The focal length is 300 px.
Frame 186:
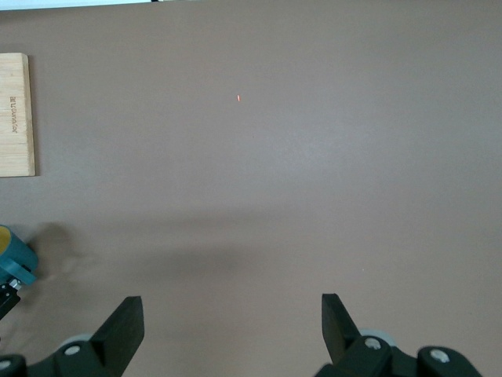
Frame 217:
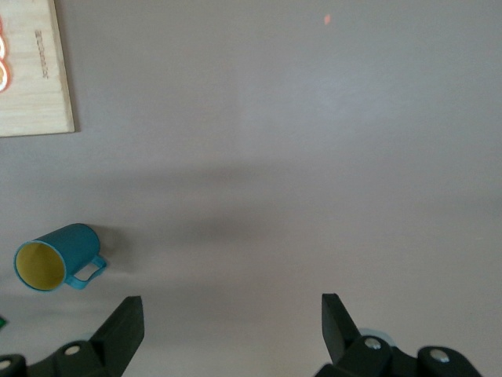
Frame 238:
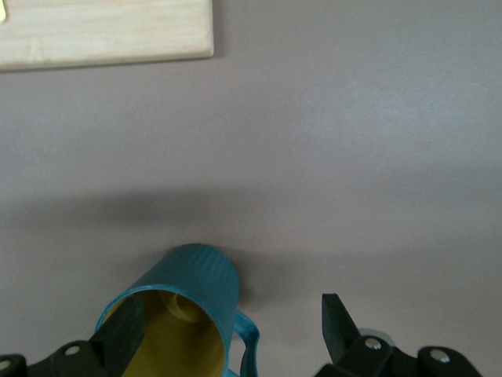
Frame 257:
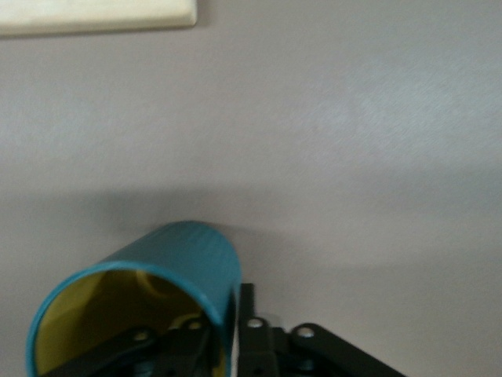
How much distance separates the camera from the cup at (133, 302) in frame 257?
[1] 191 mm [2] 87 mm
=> 1
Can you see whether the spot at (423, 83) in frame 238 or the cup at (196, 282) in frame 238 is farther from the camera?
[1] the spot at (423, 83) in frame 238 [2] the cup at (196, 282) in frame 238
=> 1
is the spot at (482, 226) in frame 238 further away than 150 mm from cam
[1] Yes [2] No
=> 1
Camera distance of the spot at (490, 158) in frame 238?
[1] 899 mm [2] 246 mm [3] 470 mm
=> 2
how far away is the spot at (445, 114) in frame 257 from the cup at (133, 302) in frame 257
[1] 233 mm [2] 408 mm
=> 1
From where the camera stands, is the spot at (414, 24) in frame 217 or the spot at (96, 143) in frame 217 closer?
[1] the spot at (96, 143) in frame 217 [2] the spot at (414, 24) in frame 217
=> 2
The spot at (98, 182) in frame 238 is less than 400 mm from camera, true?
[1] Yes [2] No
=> 1
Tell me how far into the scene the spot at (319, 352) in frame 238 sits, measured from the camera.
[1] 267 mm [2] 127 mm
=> 1
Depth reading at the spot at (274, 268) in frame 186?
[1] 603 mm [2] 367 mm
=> 1
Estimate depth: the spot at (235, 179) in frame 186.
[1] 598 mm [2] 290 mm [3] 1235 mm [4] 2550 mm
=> 1
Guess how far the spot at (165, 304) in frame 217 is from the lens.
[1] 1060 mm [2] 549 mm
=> 2
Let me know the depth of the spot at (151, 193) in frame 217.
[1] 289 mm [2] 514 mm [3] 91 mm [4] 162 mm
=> 2
